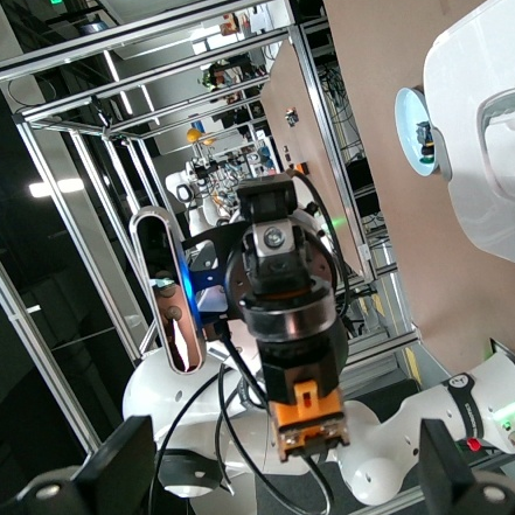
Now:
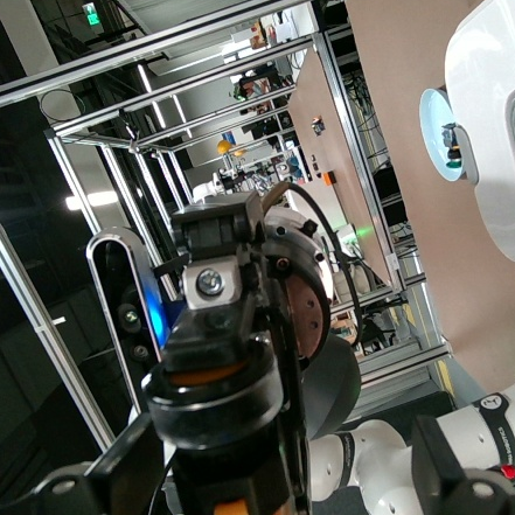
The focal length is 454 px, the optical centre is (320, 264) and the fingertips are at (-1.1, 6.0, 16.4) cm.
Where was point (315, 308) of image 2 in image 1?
[326, 272]
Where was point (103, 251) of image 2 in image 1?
[145, 226]
